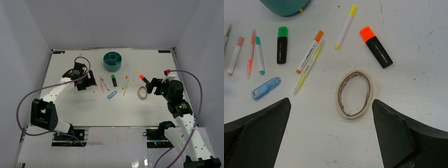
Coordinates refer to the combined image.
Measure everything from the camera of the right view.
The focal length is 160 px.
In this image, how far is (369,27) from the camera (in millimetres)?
355

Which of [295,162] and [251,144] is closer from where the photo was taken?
[251,144]

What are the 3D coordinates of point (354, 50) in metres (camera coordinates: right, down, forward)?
(0.044, -0.078, 0.365)

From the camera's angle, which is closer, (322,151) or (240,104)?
(322,151)

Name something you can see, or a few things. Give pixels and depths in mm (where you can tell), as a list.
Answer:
- orange-capped highlighter (377, 48): 336 mm
- yellow-capped pen (345, 26): 387 mm
- orange-tipped pen (310, 52): 389 mm
- yellow pen (308, 67): 378 mm
- beige tape ring (355, 93)

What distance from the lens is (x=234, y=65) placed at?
456mm

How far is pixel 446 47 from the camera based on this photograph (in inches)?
12.27

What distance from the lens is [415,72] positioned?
0.32 m

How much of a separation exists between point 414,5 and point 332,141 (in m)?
0.36

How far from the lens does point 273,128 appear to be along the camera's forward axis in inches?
4.48

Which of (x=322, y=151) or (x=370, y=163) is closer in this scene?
(x=370, y=163)

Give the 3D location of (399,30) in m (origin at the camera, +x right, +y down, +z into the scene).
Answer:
(0.144, -0.120, 0.348)

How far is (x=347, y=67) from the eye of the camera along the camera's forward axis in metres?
0.36

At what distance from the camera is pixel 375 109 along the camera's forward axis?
5.59 inches

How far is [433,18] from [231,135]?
408 mm

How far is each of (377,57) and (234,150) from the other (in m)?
0.31

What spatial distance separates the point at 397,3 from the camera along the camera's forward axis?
0.37 m

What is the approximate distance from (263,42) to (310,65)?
182mm
